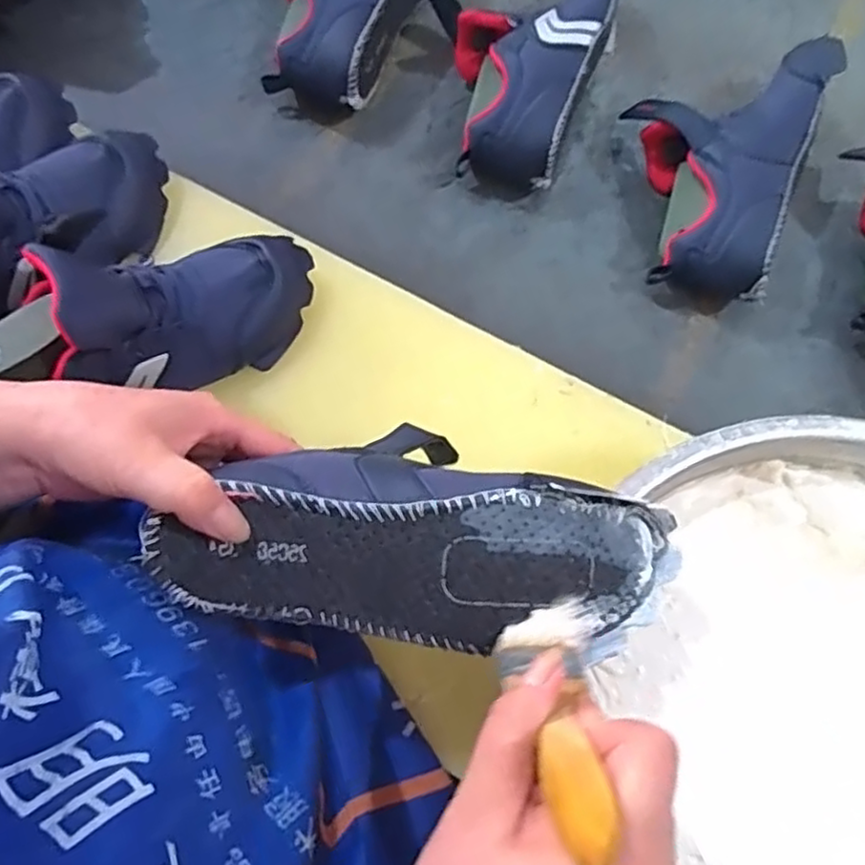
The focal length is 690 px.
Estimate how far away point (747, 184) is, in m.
0.525
